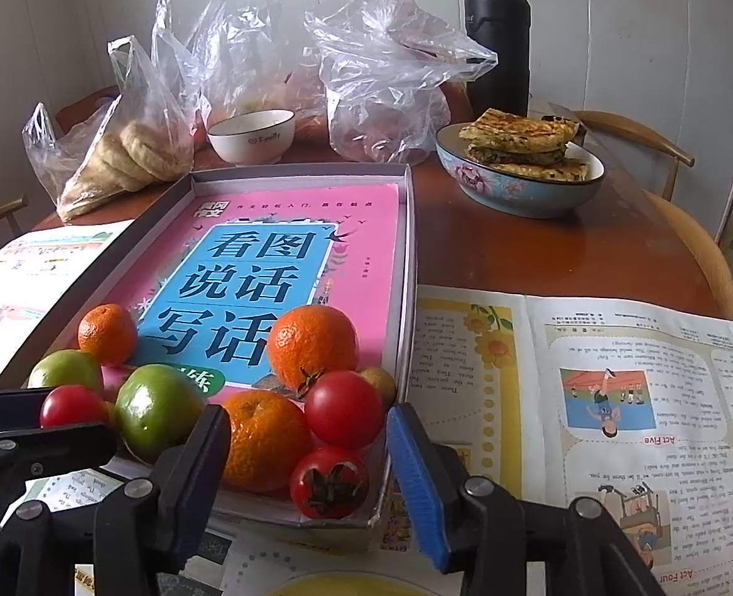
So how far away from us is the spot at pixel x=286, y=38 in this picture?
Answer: I'd say 0.400m.
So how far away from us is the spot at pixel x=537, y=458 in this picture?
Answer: I'd say 0.163m.
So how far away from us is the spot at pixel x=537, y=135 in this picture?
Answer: I'd say 0.325m.
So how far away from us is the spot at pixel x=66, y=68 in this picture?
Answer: I'd say 0.852m.
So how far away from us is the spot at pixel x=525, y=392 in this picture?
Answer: I'd say 0.193m.
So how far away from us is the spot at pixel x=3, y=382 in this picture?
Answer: I'd say 0.149m.
